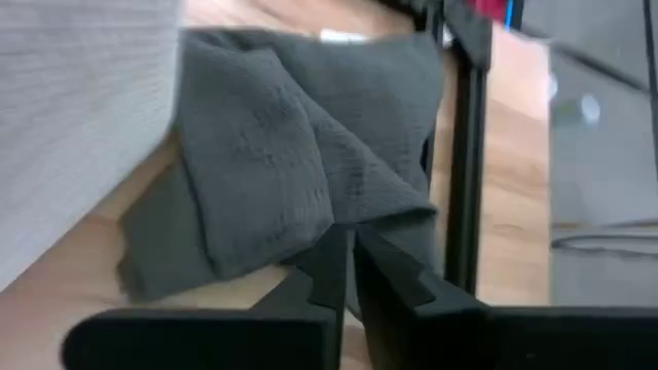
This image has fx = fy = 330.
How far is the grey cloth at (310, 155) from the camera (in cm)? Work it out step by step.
Actual span ≈ 17.2 cm
Endpoints: (183, 153), (420, 158)
Span in the image = sqrt((420 - 183)^2 + (158 - 153)^2) = 237 px
Distance from the camera = focal length * actual span / span in the image = 330 * 17.2 / 237 = 23.9 cm
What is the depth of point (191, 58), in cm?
21.6
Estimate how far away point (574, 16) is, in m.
1.765
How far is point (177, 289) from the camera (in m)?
0.201
